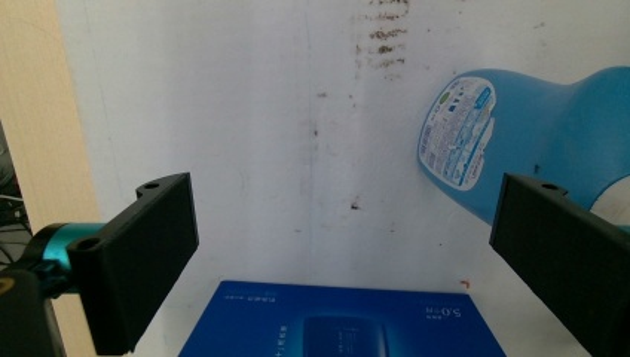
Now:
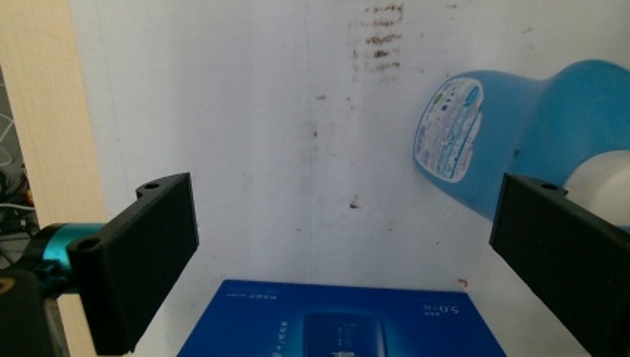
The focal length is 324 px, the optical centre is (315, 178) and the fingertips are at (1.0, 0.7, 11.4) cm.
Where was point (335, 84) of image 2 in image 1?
[336, 80]
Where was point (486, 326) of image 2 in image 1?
[488, 329]
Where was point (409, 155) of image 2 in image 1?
[413, 155]
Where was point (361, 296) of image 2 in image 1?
[362, 298]
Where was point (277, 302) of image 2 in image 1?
[276, 305]
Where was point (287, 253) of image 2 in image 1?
[286, 254]
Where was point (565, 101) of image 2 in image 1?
[592, 114]
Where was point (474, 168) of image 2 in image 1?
[486, 178]
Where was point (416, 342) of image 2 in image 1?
[418, 348]
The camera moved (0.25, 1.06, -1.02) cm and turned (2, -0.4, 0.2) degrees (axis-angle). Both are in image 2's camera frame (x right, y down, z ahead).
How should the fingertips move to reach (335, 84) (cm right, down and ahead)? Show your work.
Same point in image 1: (336, 80)
Lens distortion: small
Corrected for the turn = (336, 80) rotated by (-2, 0.4, -0.2) degrees = (338, 92)
Disparity in y = 92 - 84 = 8 px, too small to triangulate
Depth: about 28.0 cm
Right of the camera = (x - centre x) * depth / focal length = (335 - 315) * 28.0 / 324 = 1.7 cm
Down from the camera = (y - centre y) * depth / focal length = (84 - 178) * 28.0 / 324 = -8.1 cm
Offset = (right, down, depth) - fingertips = (1.7, -8.1, 28.0) - (1.0, 0.7, 11.4) = (0.7, -8.8, 16.6) cm
Is that point where the fingertips would close? no
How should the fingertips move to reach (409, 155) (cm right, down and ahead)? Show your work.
Same point in image 1: (413, 155)
Lens distortion: small
Corrected for the turn = (413, 155) rotated by (-2, 0.4, -0.2) degrees = (415, 166)
Disparity in y = 166 - 155 = 11 px
Pixels from centre = 166 - 178 = -12 px
Depth = (focal length * move down - pixels from centre * move ahead) / disparity = (324 * 1.06 - (-12) * (-1.02)) / 11 = (343.44 - 12.24) / 11 = 331.2 / 11 = 30.1 cm
Right of the camera = (x - centre x) * depth / focal length = (409 - 315) * 30.1 / 324 = 8.7 cm
Down from the camera = (y - centre y) * depth / focal length = (155 - 178) * 30.1 / 324 = -2.1 cm
Offset = (right, down, depth) - fingertips = (8.7, -2.1, 30.1) - (1.0, 0.7, 11.4) = (7.7, -2.8, 18.7) cm
Is that point where the fingertips would close? no
